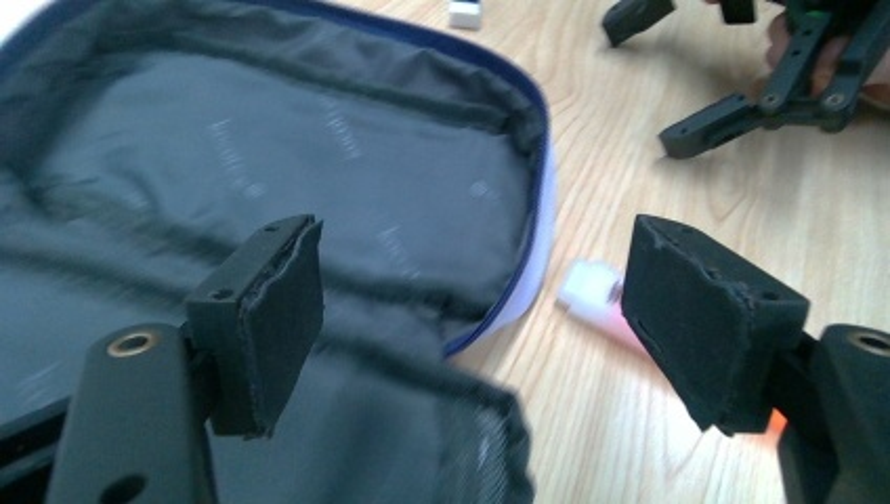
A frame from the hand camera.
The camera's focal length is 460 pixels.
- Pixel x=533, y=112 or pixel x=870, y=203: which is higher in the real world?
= pixel x=533, y=112
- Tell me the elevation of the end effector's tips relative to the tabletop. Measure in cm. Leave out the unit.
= 7.4
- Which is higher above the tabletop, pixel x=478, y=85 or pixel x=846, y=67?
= pixel x=846, y=67
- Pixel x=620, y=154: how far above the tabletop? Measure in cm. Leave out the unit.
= 0.0
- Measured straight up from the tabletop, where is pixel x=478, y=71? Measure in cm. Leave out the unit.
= 3.1
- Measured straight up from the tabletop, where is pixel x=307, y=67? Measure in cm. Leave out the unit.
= 1.7
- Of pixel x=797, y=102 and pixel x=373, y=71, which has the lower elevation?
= pixel x=373, y=71
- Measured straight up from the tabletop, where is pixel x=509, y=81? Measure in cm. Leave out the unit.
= 3.6
